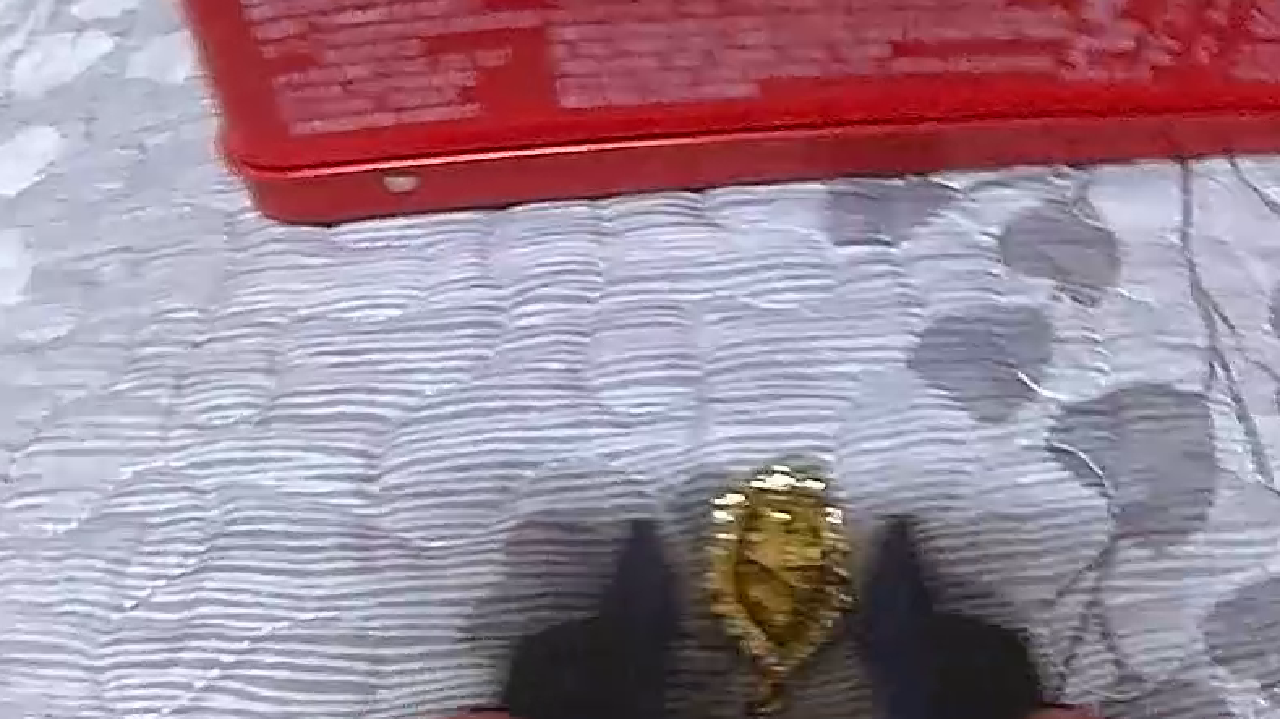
Looking at this photo, is the red tin or the gold pendant farther from where the picture was taken? Answer in a sentence.
Answer: From the camera's viewpoint, the farther of the red tin and the gold pendant is the red tin.
Distance of the red tin at (819,33) relative to the bed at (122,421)? Round it. Answer in a sentence.
Answer: The distance separating the bed and the red tin is roughly 5 inches.
